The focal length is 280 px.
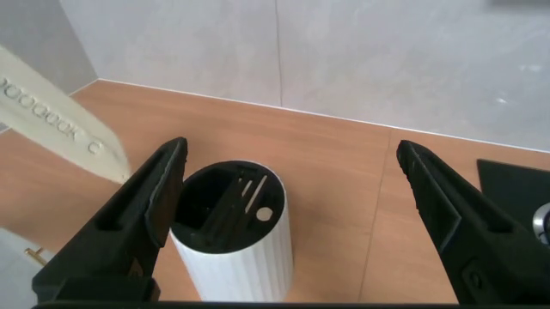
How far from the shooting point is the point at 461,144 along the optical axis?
685mm

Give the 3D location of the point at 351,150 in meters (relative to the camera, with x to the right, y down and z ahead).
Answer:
(0.200, -0.013, 0.718)

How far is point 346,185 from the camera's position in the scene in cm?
64.1

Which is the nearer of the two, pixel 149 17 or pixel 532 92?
pixel 532 92

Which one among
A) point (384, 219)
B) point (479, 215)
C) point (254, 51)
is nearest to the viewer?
point (479, 215)

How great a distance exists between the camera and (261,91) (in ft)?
2.80

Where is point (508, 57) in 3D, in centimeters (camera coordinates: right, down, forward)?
(46.4, -19.6, 55.1)

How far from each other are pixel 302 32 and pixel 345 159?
332 millimetres

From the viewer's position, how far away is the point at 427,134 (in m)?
0.72

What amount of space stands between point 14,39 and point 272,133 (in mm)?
836

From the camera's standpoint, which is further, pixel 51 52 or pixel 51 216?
pixel 51 52

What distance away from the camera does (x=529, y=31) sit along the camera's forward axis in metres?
0.51

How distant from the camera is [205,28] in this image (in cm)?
79.7

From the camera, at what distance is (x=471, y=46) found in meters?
0.56

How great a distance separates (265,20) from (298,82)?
0.18 metres

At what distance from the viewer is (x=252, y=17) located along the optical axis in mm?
718

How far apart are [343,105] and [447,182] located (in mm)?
697

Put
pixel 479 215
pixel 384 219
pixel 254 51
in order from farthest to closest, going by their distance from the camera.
pixel 254 51, pixel 384 219, pixel 479 215

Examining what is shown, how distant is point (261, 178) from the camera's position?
1.208 feet

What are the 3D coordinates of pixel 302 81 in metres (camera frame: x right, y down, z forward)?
(0.078, -0.205, 0.775)

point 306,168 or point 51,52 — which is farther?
point 51,52

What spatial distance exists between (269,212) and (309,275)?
0.22 metres

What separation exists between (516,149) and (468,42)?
291 millimetres
